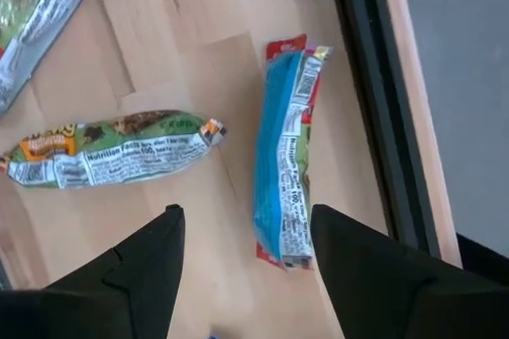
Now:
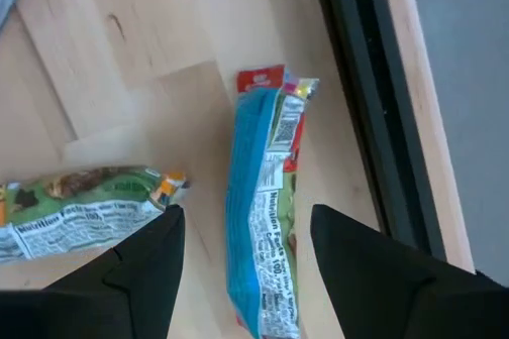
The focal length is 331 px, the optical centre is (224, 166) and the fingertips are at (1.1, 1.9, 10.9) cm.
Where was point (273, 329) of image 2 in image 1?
[291, 247]
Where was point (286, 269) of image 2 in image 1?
[302, 200]
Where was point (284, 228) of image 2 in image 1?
[301, 169]
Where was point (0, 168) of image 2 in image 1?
[69, 113]
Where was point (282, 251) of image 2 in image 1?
[299, 185]
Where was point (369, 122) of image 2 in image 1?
[370, 87]
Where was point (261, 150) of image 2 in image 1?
[287, 99]
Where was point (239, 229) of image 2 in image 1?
[266, 165]
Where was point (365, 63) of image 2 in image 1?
[368, 39]
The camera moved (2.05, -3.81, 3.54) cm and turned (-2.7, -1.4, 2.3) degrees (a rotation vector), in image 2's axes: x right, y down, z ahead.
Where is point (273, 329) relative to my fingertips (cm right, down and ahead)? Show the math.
Match in image 1: (291, 247)
Lens distortion: small
With the camera's turn undone = (291, 247) rotated by (2.7, 1.4, -2.3) degrees = (302, 228)
Parallax in y = 228 − 329 = -101 px
Pixels from centre = 228 − 166 = 62 px
Depth = (focal length × move down − pixels from centre × move ahead) / parallax = (331 × (-3.81) − 62 × 3.54) / (-101) = (-1261.11 − 219.48) / (-101) = -1480.59 / (-101) = 14.7 cm
Right of the camera = (x − centre x) × depth / focal length = (273 − 224) × 14.7 / 331 = 2.2 cm
Down from the camera = (y − centre y) × depth / focal length = (329 − 166) × 14.7 / 331 = 7.2 cm
From the fingertips = (right, down, depth) − fingertips = (2.2, 7.2, 14.7) − (1.1, 1.9, 10.9) = (1.1, 5.3, 3.8) cm
Would closing now pinch that exact spot? no
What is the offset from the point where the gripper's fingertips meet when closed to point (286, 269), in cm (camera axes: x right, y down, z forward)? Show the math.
Match in image 1: (302, 200)
Lens distortion: small
With the camera's turn undone = (302, 200) rotated by (2.7, 1.4, -2.3) degrees = (311, 181)
Parallax in y = 181 − 269 = -88 px
Pixels from centre = 181 − 166 = 15 px
Depth = (focal length × move down − pixels from centre × move ahead) / parallax = (331 × (-3.81) − 15 × 3.54) / (-88) = (-1261.11 − 53.1) / (-88) = -1314.21 / (-88) = 14.9 cm
Right of the camera = (x − centre x) × depth / focal length = (286 − 224) × 14.9 / 331 = 2.8 cm
Down from the camera = (y − centre y) × depth / focal length = (269 − 166) × 14.9 / 331 = 4.6 cm
From the fingertips = (right, down, depth) − fingertips = (2.8, 4.6, 14.9) − (1.1, 1.9, 10.9) = (1.7, 2.7, 4.0) cm
Would closing now pinch that exact spot? no
